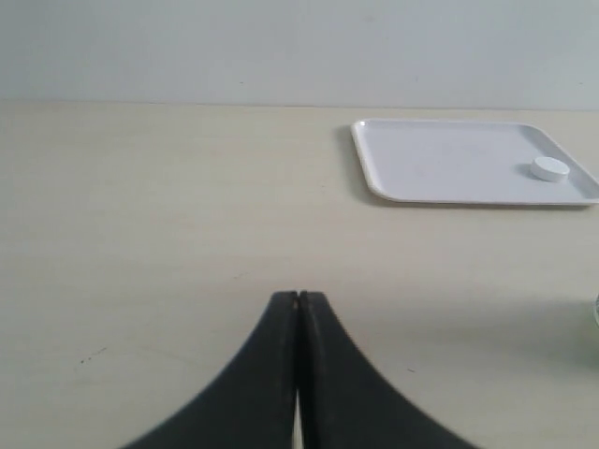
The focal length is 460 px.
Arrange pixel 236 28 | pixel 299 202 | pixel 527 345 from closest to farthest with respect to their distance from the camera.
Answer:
pixel 527 345, pixel 299 202, pixel 236 28

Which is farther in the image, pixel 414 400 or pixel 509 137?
pixel 509 137

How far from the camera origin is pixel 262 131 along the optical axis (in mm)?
598

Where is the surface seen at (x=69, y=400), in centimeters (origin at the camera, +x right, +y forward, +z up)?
(-13.9, 28.3, -12.0)

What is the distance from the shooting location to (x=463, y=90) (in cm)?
67.9

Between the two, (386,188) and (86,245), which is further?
(386,188)

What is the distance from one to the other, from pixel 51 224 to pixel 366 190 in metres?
0.307

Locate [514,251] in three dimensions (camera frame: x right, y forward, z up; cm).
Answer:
(19.6, 42.1, -4.3)

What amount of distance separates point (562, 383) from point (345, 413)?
0.309 m

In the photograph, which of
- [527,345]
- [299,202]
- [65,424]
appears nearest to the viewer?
[65,424]

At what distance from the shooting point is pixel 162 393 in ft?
0.948

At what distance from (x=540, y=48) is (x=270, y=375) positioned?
712mm

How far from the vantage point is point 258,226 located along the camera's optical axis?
1.417 feet

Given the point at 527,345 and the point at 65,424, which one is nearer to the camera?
the point at 65,424

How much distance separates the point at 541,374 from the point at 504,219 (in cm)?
18.4

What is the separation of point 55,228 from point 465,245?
37.0 centimetres

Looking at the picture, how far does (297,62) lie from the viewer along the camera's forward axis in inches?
25.10

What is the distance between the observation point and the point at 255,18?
0.599m

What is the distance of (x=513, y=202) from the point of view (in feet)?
1.570

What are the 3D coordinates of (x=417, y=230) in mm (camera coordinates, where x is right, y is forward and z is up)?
(114, 438, -26)

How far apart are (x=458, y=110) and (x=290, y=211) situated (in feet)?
1.212

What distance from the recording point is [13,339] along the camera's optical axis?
31.8 cm

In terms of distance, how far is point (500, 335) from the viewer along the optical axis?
1.115 ft
